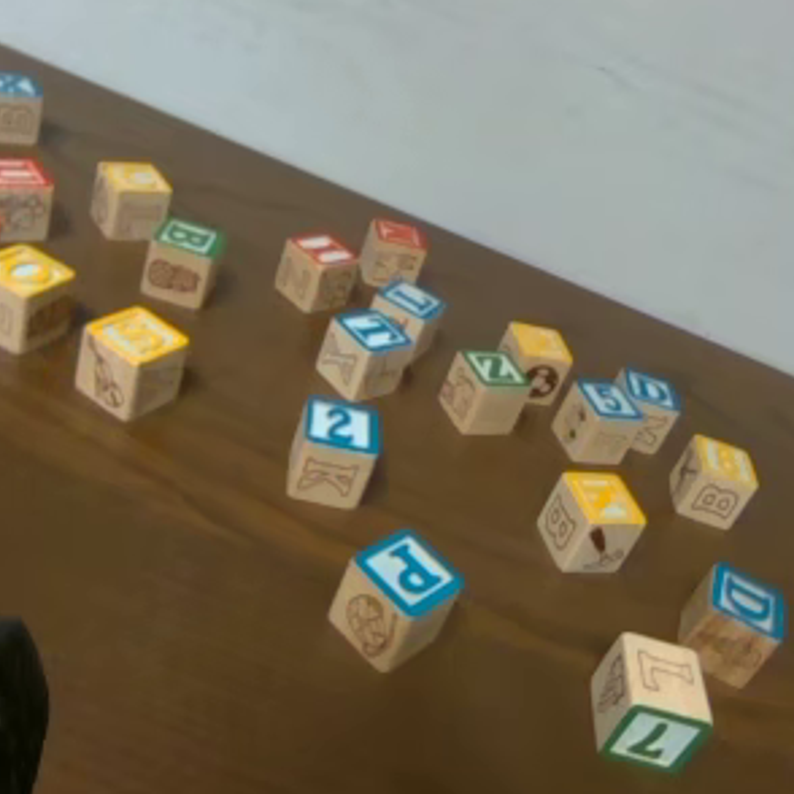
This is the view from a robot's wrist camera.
The true width of the cube at 401,587 is 42 millimetres.
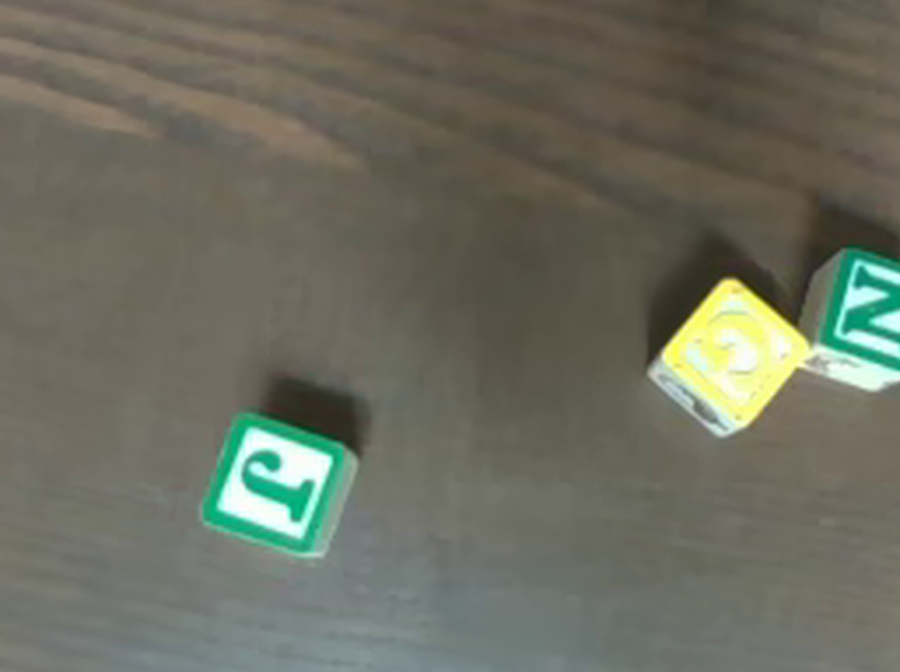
The true width of the green-faced wooden cube at 288,470 is 33 millimetres.
